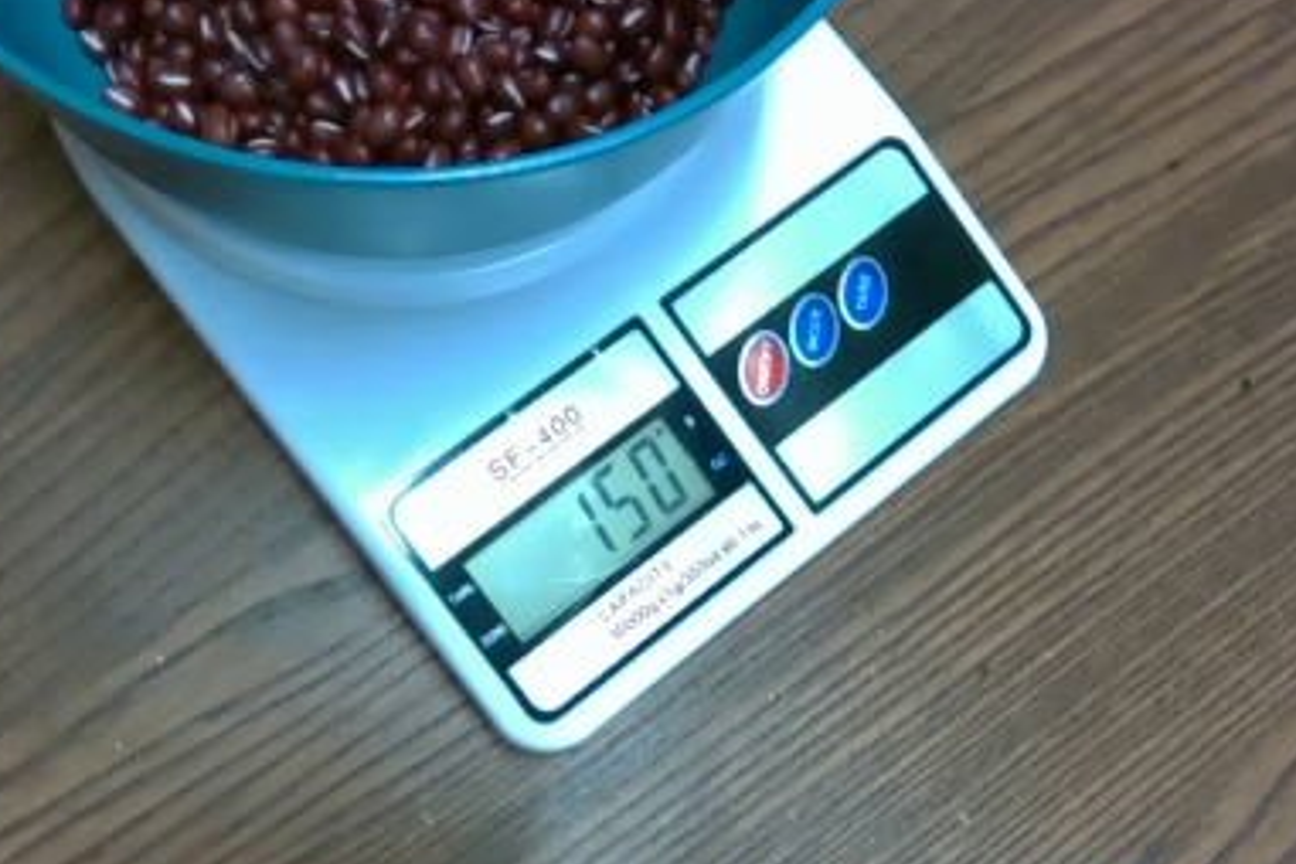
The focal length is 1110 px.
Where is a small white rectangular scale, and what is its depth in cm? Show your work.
Position in the image: (590, 437)
Edges: (296, 459), (844, 45)
Apparent span = √((844 − 296)² + (459 − 45)²) = 687 px
True span ≈ 15.1 cm
Distance from the camera = focal length × true span / apparent span = 1110 × 15.1 / 687 = 24.4 cm
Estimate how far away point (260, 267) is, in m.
0.21
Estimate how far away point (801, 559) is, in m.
0.23
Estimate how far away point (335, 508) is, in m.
0.22
